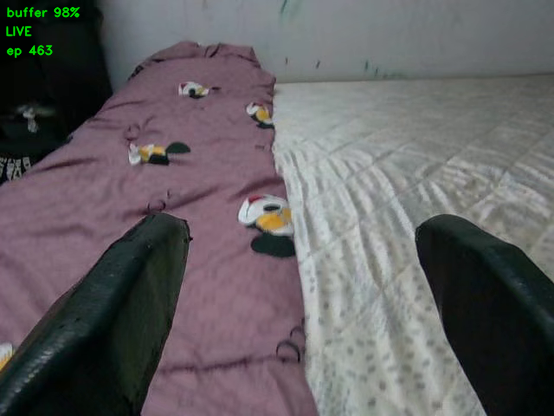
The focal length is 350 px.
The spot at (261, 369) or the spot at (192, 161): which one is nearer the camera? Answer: the spot at (261, 369)
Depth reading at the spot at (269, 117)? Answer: 0.868 m
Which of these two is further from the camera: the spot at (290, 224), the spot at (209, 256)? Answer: the spot at (290, 224)
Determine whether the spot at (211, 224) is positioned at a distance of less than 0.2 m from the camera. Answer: no
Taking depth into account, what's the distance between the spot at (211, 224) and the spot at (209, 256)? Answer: 0.067 m
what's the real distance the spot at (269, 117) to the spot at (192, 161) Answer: 0.295 m
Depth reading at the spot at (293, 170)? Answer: 0.652 m
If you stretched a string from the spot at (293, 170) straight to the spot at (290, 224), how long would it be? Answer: 0.195 m
